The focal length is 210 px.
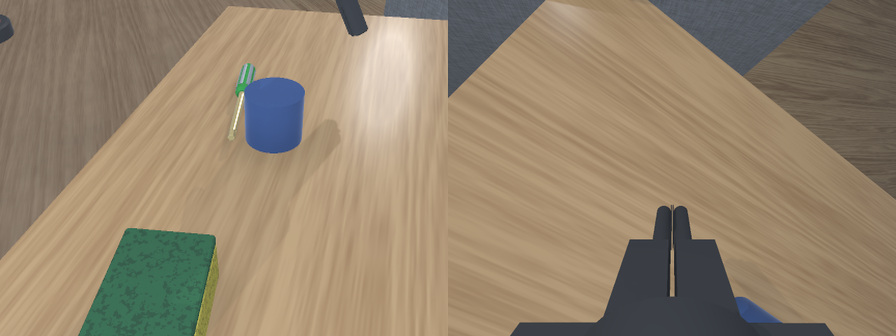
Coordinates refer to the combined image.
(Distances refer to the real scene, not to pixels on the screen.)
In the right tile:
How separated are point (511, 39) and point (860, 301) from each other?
1.625 ft

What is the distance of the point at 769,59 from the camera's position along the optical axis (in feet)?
4.270

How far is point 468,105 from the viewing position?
6.95 inches

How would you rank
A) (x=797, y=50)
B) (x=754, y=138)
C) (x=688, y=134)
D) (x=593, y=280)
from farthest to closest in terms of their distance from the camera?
1. (x=797, y=50)
2. (x=754, y=138)
3. (x=688, y=134)
4. (x=593, y=280)

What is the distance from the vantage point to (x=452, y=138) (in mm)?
170

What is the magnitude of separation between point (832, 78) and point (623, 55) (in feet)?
5.731

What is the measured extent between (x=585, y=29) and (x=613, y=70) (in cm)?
4.8

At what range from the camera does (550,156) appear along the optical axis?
0.190 meters

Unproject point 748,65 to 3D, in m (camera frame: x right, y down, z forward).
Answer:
(0.224, -0.297, 0.627)

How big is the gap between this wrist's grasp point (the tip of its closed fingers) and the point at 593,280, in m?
0.097

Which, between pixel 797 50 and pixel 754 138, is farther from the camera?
pixel 797 50

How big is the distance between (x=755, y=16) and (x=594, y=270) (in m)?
0.537

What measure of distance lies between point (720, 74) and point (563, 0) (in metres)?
0.180

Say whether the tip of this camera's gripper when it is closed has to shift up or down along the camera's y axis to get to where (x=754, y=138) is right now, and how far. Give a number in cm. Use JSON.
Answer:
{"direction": "up", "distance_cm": 7.2}

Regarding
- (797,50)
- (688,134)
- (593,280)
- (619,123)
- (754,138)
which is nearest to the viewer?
(593,280)

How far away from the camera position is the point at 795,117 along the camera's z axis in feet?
4.291

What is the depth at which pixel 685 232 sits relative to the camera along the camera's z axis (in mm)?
124

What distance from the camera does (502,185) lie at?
0.177 m

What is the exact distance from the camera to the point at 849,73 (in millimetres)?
1525

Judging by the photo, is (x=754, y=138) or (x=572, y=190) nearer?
(x=572, y=190)

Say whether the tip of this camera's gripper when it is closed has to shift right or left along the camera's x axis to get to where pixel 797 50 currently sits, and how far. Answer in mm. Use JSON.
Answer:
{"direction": "right", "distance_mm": 812}

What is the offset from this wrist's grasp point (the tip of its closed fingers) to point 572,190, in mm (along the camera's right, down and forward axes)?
(-89, -16, 29)

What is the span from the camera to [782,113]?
28.3cm

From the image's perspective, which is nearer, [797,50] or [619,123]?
[619,123]

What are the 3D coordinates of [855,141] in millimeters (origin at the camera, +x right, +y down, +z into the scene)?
(1235, -177, 1450)

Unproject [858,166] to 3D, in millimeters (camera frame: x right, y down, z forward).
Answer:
(1234, -7, 1427)

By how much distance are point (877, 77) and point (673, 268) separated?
2.247m
